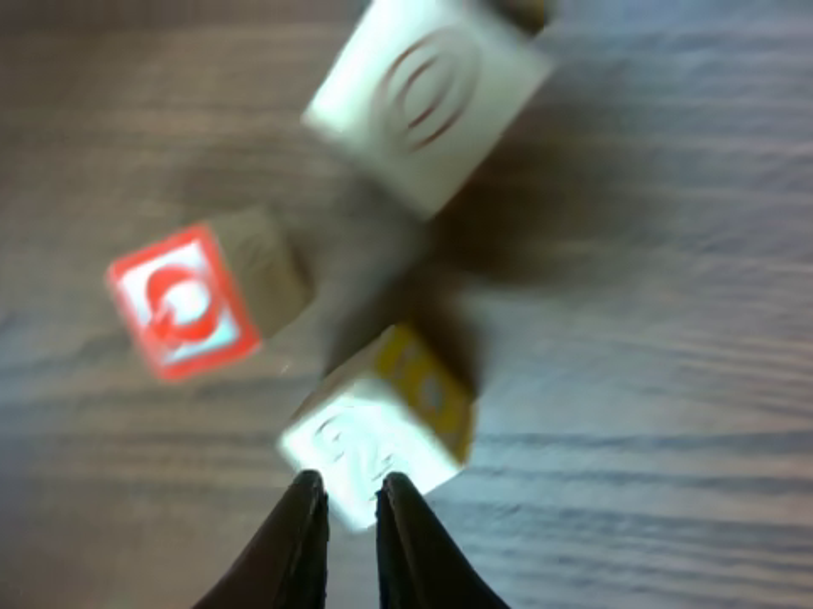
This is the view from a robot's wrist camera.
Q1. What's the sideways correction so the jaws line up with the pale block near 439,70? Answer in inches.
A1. Right 0.6 inches

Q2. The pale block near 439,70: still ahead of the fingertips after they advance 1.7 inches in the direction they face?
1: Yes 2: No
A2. 2

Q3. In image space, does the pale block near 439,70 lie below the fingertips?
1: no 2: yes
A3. 1

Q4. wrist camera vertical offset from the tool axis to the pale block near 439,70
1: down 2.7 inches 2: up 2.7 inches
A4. 2

